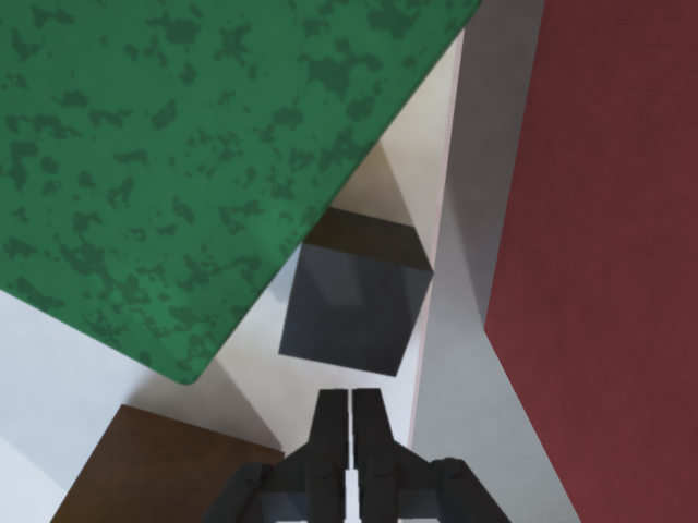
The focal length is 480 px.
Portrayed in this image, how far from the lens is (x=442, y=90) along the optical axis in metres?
0.116

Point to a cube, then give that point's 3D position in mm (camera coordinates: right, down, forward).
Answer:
[356,293], at (2, 7, 106)

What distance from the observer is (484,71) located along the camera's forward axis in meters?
0.881

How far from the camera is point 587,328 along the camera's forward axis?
665mm

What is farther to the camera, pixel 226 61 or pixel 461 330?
pixel 461 330

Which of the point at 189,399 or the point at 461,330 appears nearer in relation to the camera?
the point at 189,399

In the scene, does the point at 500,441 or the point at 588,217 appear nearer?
the point at 588,217

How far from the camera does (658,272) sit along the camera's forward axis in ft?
1.718

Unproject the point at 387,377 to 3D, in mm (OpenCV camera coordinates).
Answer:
(12, 37, 151)

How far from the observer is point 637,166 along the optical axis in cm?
56.5

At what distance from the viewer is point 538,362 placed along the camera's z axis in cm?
81.8

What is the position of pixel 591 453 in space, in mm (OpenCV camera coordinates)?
(328, 260, 644)

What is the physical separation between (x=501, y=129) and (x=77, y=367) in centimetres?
91.3

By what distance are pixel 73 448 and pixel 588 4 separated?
81.2cm

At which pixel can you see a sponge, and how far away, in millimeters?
[188,151], 81 millimeters

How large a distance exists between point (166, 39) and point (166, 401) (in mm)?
117

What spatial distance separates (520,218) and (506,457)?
2.360 feet

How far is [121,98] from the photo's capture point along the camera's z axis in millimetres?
77

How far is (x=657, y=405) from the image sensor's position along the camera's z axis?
51.9 centimetres
